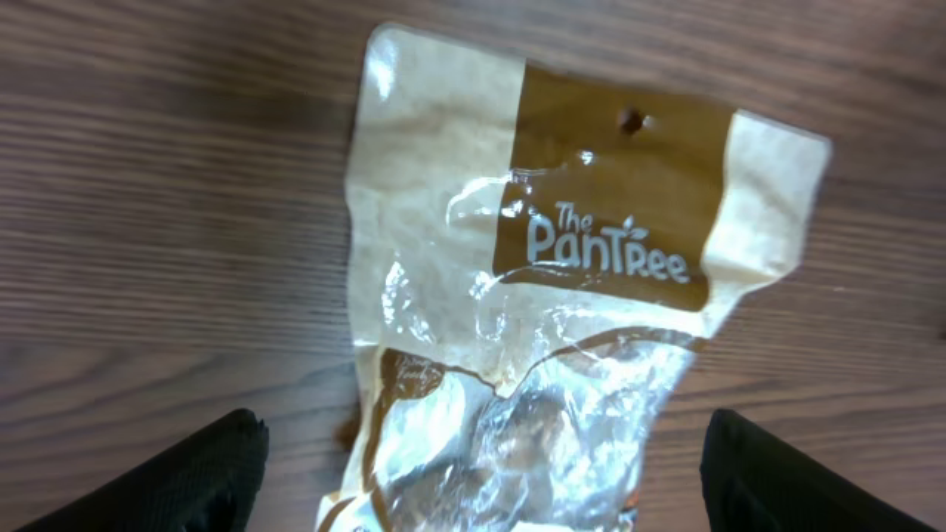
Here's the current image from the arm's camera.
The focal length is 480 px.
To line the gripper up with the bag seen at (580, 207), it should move 3.2 cm right and 2.5 cm up.
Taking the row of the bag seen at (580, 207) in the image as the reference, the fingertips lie below it.
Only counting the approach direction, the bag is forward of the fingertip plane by 6.7 cm.
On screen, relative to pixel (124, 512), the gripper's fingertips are higher.
